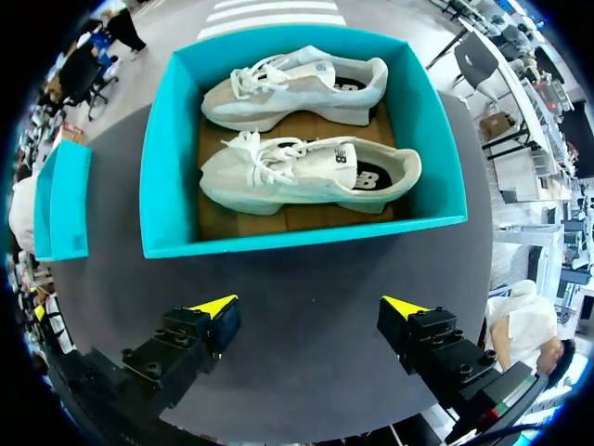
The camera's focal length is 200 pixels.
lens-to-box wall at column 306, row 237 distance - 16.5 cm.
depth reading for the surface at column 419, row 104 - 21.7 cm.
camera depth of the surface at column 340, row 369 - 31.6 cm.
